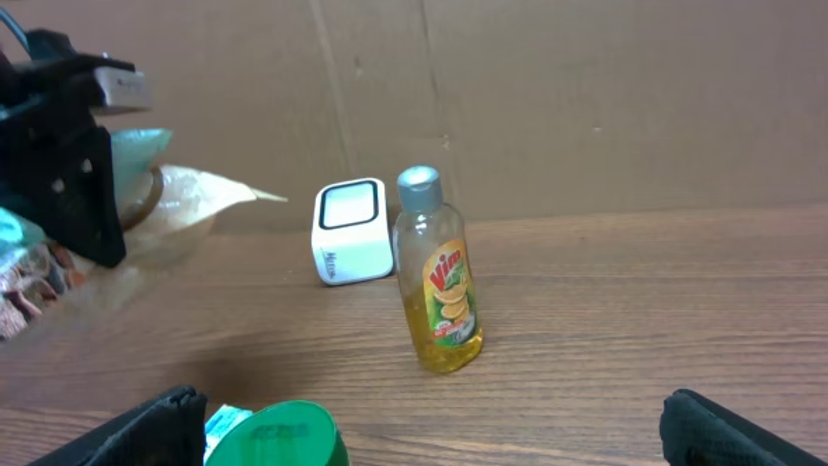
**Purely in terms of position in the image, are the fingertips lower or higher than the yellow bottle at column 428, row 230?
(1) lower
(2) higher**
(1) lower

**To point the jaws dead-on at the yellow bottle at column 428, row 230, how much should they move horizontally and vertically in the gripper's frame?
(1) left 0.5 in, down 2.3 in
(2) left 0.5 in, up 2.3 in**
(1) left 0.5 in, down 2.3 in

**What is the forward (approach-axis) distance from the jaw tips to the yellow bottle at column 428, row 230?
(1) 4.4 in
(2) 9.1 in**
(2) 9.1 in

